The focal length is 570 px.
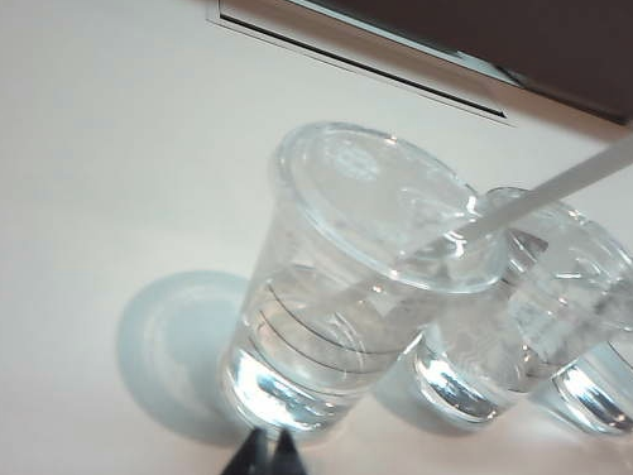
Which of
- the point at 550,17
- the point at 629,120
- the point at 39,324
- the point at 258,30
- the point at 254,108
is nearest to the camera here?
the point at 39,324

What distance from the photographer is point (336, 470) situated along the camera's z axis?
0.27m

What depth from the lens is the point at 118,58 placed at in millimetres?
465

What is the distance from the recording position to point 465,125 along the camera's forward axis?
66.3 cm

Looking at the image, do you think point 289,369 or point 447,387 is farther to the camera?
point 447,387

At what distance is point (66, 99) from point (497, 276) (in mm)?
325

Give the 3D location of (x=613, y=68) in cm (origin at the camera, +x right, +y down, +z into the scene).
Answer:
(44.5, -25.3, 85.1)

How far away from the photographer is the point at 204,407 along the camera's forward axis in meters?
0.27

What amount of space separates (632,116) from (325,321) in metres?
0.90

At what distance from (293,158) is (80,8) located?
395mm

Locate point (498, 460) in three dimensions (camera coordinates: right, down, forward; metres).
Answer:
(0.097, 0.119, 0.309)

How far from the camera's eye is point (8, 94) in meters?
0.38

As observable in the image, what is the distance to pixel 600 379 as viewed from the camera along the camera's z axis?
342mm

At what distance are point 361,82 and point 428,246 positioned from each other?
0.47m

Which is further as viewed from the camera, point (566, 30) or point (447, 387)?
point (566, 30)

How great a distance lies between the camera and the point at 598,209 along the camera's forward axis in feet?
2.08

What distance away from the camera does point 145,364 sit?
10.60 inches

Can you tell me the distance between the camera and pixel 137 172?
0.37 meters

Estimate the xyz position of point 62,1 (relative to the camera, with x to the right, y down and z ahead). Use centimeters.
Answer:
(-22.1, -20.6, 50.1)

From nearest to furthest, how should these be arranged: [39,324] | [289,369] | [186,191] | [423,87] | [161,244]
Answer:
1. [289,369]
2. [39,324]
3. [161,244]
4. [186,191]
5. [423,87]

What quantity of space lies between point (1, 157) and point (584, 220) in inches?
12.79

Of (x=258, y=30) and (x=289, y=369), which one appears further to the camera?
(x=258, y=30)

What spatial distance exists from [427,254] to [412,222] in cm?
1.6
